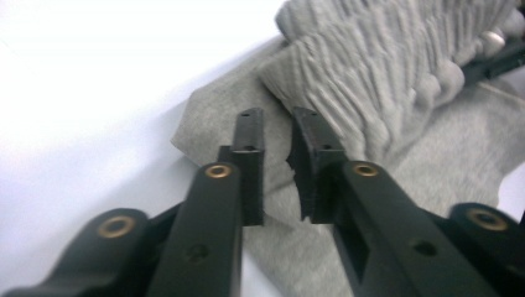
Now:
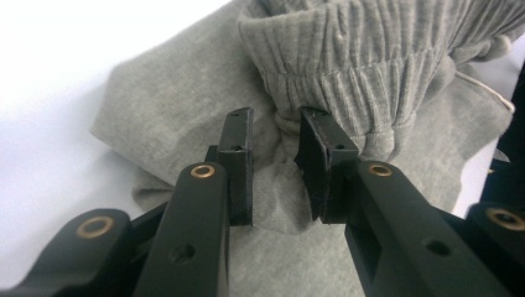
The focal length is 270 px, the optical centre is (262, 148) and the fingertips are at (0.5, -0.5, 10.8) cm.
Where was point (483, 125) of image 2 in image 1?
[521, 140]
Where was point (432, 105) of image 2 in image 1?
[465, 121]
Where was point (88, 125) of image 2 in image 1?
[170, 137]
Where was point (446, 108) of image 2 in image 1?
[480, 124]
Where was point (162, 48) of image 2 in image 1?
[227, 77]
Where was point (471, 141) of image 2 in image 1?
[509, 157]
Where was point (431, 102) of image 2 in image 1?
[462, 118]
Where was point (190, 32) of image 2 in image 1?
[249, 63]
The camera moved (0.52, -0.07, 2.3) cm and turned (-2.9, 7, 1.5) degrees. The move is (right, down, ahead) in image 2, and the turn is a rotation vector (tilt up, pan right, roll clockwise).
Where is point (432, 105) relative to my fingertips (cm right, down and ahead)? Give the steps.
In image 1: (465, 121)
Lens distortion: small, but the parallax is too slight for a reliable depth
Depth ≈ 19.1 cm
Right of the camera ≈ 12.2 cm
Down from the camera ≈ -3.1 cm
From the fingertips = (right, down, depth) - fingertips = (12.2, -3.1, 19.1) - (0.5, -0.5, 10.8) = (11.7, -2.6, 8.3) cm
Between the fingers? no
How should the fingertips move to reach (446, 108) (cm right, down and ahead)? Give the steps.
In image 1: (480, 124)
Lens distortion: small, but the parallax is too slight for a reliable depth
Depth ≈ 19.5 cm
Right of the camera ≈ 13.4 cm
Down from the camera ≈ -3.0 cm
From the fingertips = (right, down, depth) - fingertips = (13.4, -3.0, 19.5) - (0.5, -0.5, 10.8) = (12.9, -2.5, 8.7) cm
Between the fingers? no
